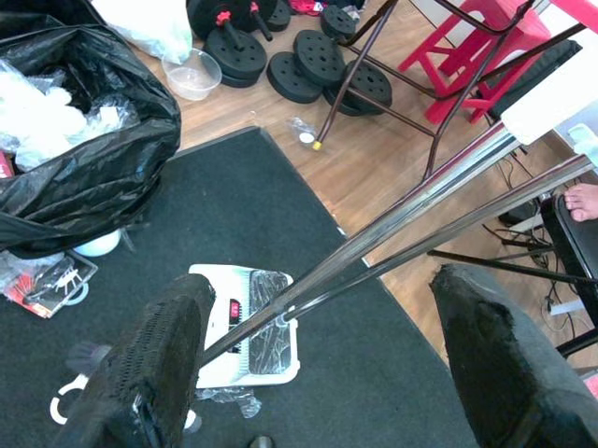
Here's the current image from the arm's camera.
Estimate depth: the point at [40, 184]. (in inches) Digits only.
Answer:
25.2
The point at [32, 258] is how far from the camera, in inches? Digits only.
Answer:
27.1
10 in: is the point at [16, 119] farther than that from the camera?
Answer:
yes
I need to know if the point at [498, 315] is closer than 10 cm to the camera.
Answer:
yes
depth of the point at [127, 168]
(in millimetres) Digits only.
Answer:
785
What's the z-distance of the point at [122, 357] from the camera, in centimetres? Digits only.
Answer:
6.9
